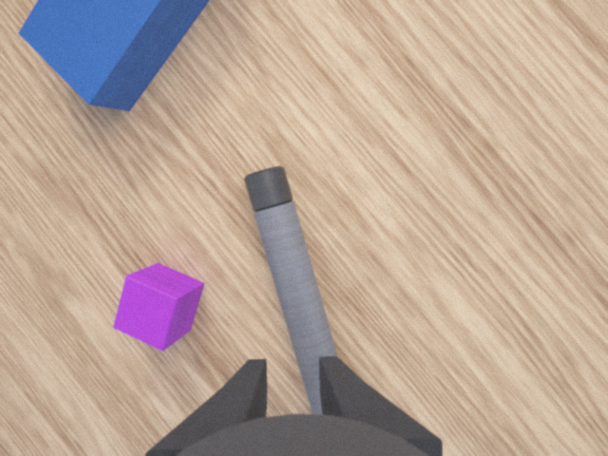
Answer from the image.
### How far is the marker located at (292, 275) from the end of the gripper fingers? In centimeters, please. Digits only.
3.8

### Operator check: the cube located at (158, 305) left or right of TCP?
left

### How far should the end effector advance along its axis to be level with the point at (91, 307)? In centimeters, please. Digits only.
5.4

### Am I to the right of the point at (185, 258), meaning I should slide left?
Yes

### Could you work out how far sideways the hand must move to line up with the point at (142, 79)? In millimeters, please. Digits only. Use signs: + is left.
+62

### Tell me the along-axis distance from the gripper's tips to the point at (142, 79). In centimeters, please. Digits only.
2.5

